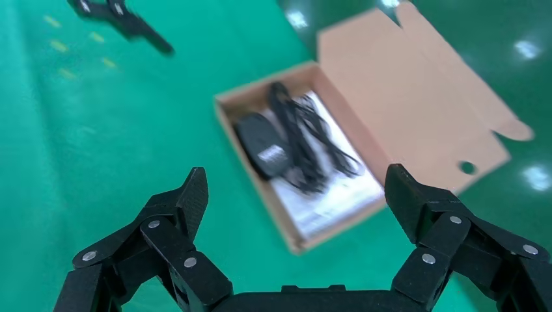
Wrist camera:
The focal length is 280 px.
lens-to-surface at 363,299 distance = 6.7 centimeters
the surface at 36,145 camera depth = 38.8 centimeters
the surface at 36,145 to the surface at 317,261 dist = 41.7 centimeters
